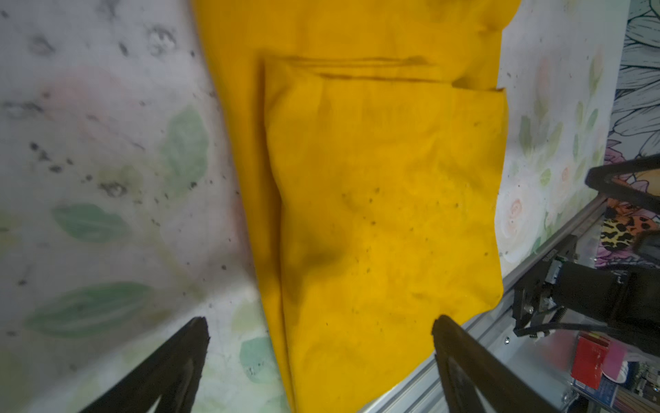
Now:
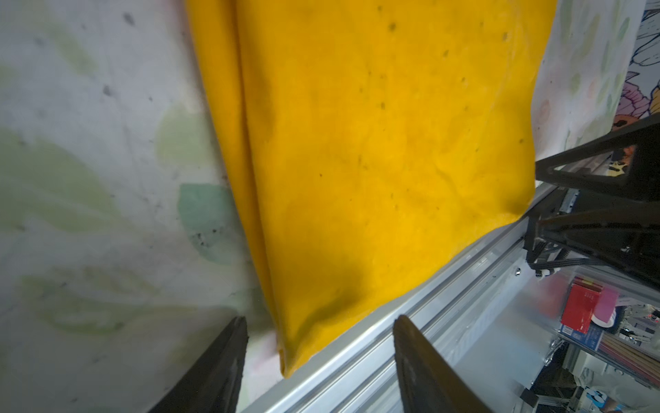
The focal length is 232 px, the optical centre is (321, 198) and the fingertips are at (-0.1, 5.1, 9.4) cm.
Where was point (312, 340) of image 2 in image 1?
out of view
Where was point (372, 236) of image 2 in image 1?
[363, 353]
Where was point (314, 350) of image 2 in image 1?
out of view
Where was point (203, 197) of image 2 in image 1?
[254, 345]
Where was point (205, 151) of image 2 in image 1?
[257, 319]
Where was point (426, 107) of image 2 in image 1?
[401, 257]
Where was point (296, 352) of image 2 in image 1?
out of view
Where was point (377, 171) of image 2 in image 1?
[365, 310]
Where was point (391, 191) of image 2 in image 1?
[377, 320]
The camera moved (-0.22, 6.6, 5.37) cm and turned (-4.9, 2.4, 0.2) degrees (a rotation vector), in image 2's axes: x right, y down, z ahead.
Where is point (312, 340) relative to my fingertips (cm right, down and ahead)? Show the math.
Same point in image 1: out of view, so can't triangulate
Depth ~ 9.9 cm
Right of the camera ~ -0.4 cm
Down from the camera ~ 5.7 cm
From the fingertips = (right, down, depth) - fingertips = (-0.4, 5.7, 9.9) - (-0.1, 5.1, 9.4) = (-0.3, 0.6, 0.5) cm
Would closing now pinch that exact spot? yes
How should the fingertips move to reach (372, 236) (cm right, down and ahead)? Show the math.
Same point in image 1: (363, 353)
Lens distortion: small, but non-square pixels can throw off triangulation
Depth ~ 10.6 cm
Right of the camera = (x - centre x) * depth / focal length = (372 - 321) * 10.6 / 232 = 2.3 cm
Down from the camera = (y - centre y) * depth / focal length = (236 - 198) * 10.6 / 232 = 1.7 cm
From the fingertips = (right, down, depth) - fingertips = (2.3, 1.7, 10.6) - (-0.1, 5.1, 9.4) = (2.4, -3.4, 1.2) cm
Would closing now pinch that exact spot? no
